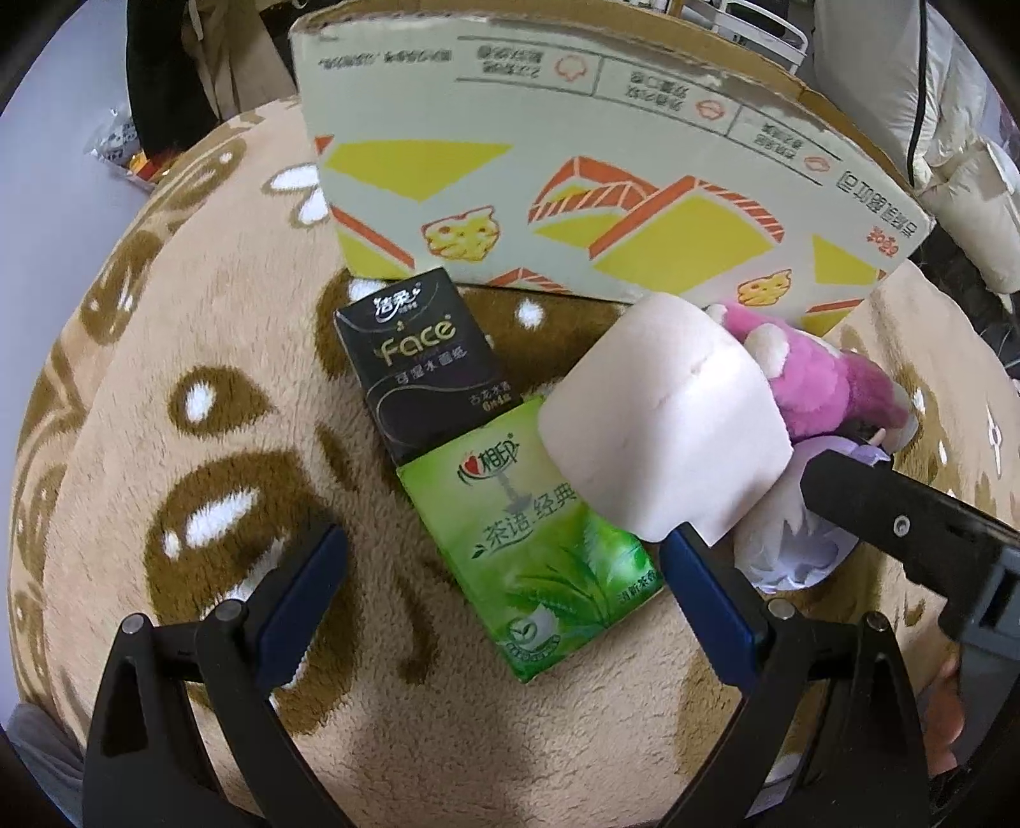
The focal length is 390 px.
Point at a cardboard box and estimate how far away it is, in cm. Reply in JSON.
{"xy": [574, 192], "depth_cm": 10.9}
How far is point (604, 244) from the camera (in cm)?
13.0
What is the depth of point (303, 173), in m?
0.190
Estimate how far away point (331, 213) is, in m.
0.118
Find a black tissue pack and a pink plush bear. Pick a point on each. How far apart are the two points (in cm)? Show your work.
Black tissue pack: pixel (424, 364), depth ≈ 12.8 cm
Pink plush bear: pixel (823, 389), depth ≈ 10.6 cm
Gap across the image ≈ 14.1 cm
Depth gap = 12.8 - 10.6 = 2.2 cm
Distance = sqrt(gap across the image^2 + depth gap^2) = sqrt(14.1^2 + 2.2^2) = 14.3 cm
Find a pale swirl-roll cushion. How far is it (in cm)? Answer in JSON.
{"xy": [667, 424], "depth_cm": 8.7}
